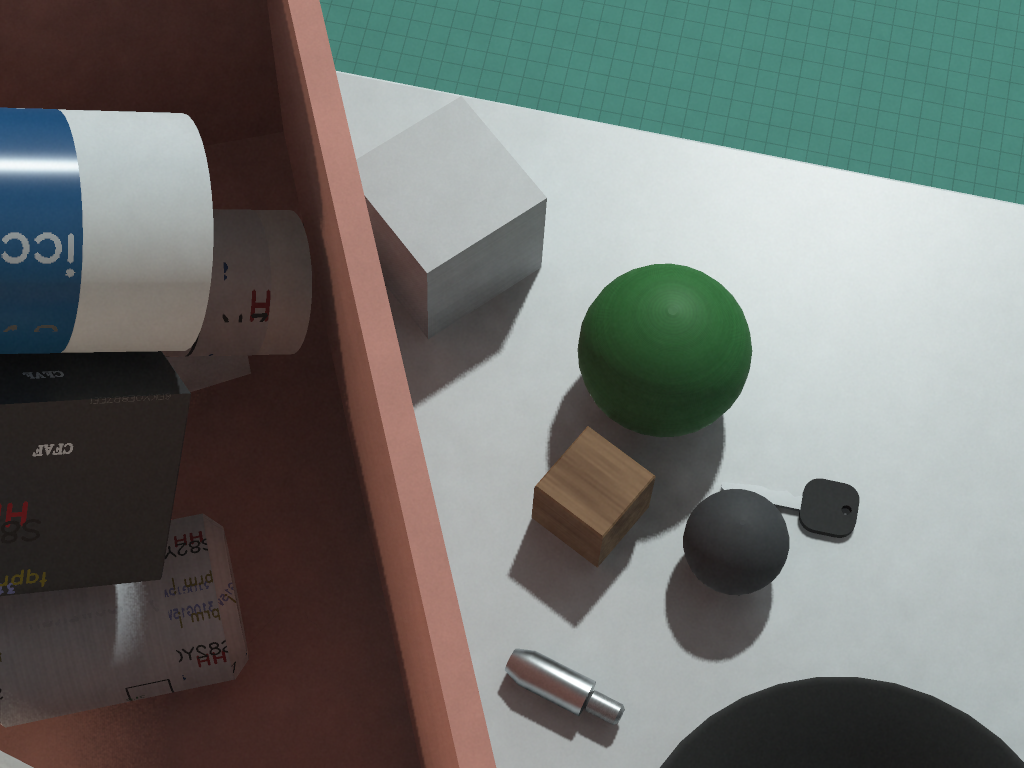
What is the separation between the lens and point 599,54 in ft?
5.69

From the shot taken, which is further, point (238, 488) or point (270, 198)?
point (270, 198)

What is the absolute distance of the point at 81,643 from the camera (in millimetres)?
759

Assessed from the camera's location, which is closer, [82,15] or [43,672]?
[43,672]

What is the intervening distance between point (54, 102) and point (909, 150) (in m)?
0.98

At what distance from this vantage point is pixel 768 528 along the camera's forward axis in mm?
808

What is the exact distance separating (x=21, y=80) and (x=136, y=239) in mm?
209

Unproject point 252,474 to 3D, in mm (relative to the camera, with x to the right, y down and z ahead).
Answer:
(-100, 35, 849)

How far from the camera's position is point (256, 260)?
769mm

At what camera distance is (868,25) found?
69.02 inches

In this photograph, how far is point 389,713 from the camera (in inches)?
31.88

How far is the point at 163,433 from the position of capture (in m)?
0.70

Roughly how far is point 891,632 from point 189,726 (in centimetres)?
26.5

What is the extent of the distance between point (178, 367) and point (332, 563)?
95mm

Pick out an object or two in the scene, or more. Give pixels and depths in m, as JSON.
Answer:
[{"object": "ball", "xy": [736, 541], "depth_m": 0.804}, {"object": "key", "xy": [815, 505], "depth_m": 0.849}]

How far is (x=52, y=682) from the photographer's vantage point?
76.2 centimetres

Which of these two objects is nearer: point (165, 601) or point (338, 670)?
point (165, 601)

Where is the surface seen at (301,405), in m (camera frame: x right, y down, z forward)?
(-0.083, 0.008, 0.862)
